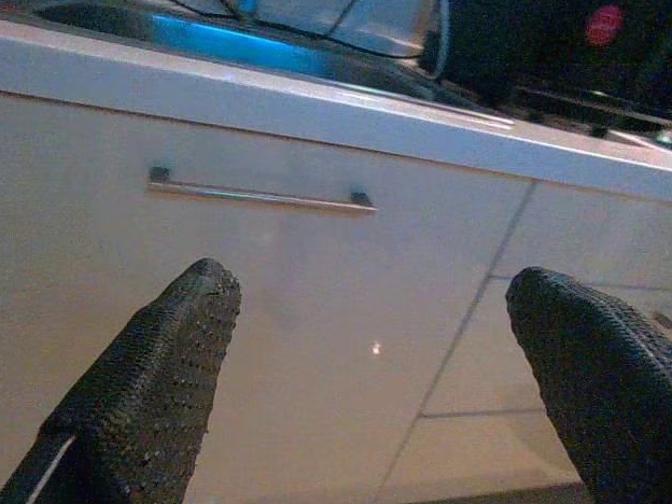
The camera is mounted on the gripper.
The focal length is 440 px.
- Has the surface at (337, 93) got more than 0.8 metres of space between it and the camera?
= No
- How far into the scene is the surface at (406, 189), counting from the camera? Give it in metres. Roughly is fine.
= 0.41
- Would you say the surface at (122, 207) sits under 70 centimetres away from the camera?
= Yes
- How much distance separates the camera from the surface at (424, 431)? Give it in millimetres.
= 671
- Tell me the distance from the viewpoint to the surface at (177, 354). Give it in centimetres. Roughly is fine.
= 7
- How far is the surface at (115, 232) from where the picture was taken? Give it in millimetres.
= 369
